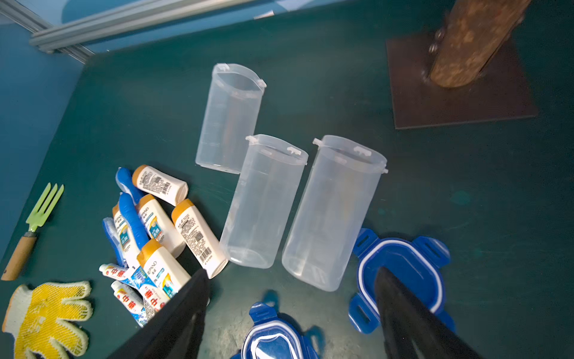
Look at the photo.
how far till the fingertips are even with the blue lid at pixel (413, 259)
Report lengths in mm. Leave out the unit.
99
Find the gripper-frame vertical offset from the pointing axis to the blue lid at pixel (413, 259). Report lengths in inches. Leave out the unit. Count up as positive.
-4.0
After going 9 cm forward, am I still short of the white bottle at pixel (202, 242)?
Yes.
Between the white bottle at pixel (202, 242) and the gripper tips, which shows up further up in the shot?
The white bottle at pixel (202, 242).
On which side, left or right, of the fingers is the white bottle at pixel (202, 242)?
left
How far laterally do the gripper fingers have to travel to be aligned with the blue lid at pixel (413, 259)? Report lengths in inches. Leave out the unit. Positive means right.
+5.6
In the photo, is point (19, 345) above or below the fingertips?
Below.
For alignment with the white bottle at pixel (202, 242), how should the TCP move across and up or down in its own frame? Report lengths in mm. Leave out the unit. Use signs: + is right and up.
-127, -134
